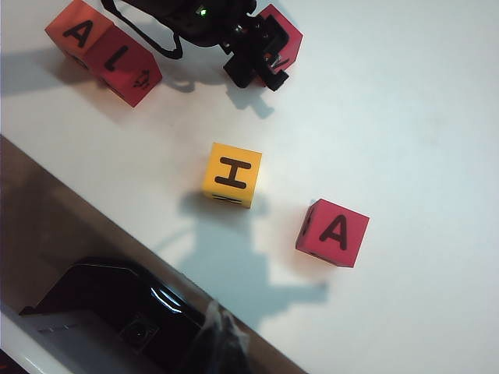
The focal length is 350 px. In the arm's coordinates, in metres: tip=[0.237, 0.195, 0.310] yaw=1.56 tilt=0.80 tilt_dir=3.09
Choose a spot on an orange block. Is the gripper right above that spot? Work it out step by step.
Orange block: pixel (80, 25)
Where the gripper would land: (234, 288)
Gap right in the image ≈ -0.173 m
Gap up in the image ≈ 0.266 m
Image right, in the arm's axes = (cos(yaw), sin(yaw)) = (cos(1.56), sin(1.56)) = (0.011, 1.000)
Image up, in the arm's axes = (-sin(yaw), cos(yaw)) = (-1.000, 0.011)
Move = gap right × image right + gap up × image up = -0.173 × (0.011, 1.000) + 0.266 × (-1.000, 0.011) = (-0.268, -0.170) m
Target = tip + move = (0.237, 0.195) + (-0.268, -0.170) = (-0.031, 0.025) m
Length of the move = √((-0.268)² + (-0.170)²) = 0.317 m
Lined up (within 0.02 m)? 0.317 ≥ 0.02, so no
